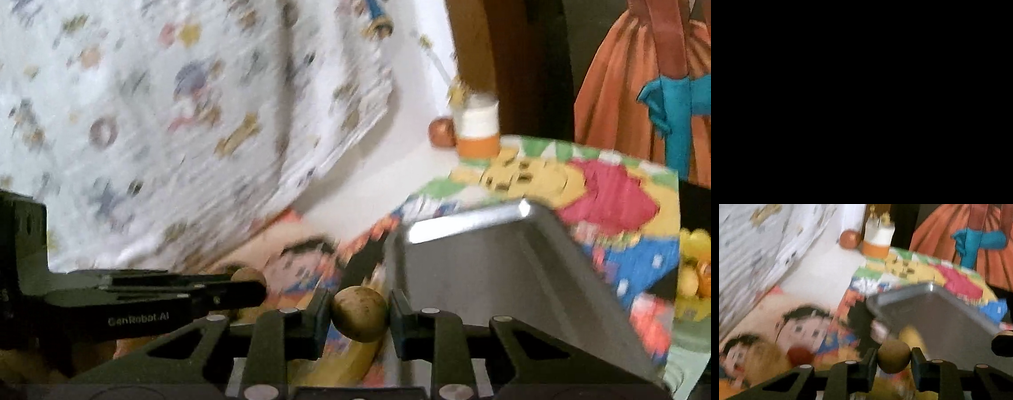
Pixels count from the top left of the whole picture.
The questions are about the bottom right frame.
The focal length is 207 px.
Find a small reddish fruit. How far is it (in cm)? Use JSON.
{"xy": [850, 239], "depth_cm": 58.1}
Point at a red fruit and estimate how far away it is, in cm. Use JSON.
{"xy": [800, 355], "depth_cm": 21.3}
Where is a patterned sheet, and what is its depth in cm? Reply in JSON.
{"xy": [738, 207], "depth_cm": 16.0}
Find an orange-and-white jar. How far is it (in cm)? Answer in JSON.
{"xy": [877, 238], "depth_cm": 54.7}
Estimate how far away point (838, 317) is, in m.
0.327
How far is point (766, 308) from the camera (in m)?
0.285
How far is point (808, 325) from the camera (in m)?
0.292
